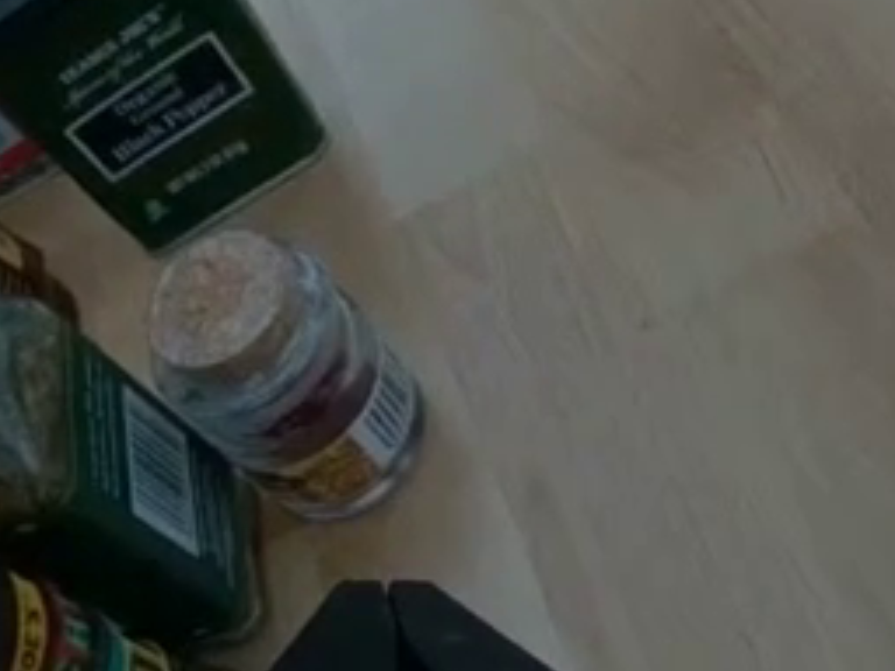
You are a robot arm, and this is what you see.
<question>How much jaw opening does the small jar @ (x=281, y=375) require?</question>
<answer>0.038 metres</answer>
<question>Estimate the actual length of the small jar @ (x=281, y=375).</question>
<answer>0.069 metres</answer>
